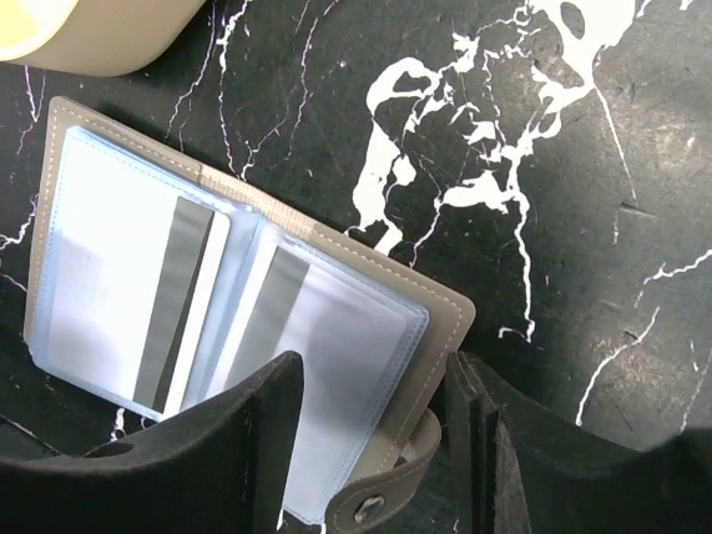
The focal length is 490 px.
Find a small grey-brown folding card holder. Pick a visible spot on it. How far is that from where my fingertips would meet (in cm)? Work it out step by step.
Where the fingertips would meet: pixel (373, 359), depth ≈ 14.9 cm
Small grey-brown folding card holder: pixel (176, 277), depth ≈ 16.2 cm
Ahead = object depth − fingertip depth = 16.2 − 14.9 = 1.3 cm
Right of the fingertips ≈ -6.6 cm
Down from the fingertips ≈ -2.6 cm
Total distance = √(ahead² + right² + down²) = √(1.3² + (-6.6)² + (-2.6)²) = 7.2 cm
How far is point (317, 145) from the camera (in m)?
0.153
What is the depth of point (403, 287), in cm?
15.2
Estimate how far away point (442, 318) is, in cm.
15.3
